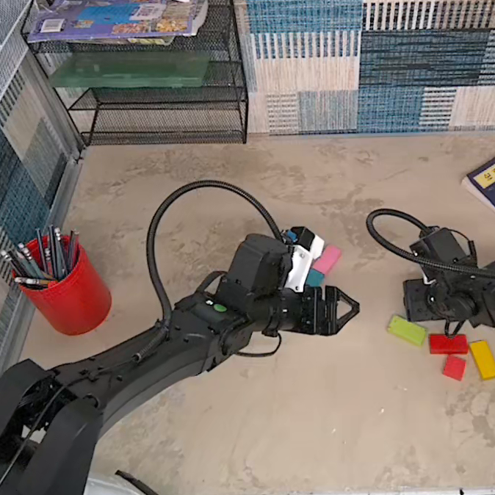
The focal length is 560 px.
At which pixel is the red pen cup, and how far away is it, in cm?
(51, 271), 90.3 cm
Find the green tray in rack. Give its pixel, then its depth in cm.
(154, 70), 102.9 cm
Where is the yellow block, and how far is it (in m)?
(487, 363), 0.902 m
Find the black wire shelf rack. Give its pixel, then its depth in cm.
(129, 62), 103.9 cm
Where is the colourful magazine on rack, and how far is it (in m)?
(156, 16), 0.843 m
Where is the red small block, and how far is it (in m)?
(454, 367), 0.905 m
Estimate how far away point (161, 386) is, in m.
0.552
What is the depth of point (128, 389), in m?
0.501
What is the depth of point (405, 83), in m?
1.178
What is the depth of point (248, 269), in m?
0.677
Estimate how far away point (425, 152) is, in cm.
121.3
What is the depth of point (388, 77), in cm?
116.6
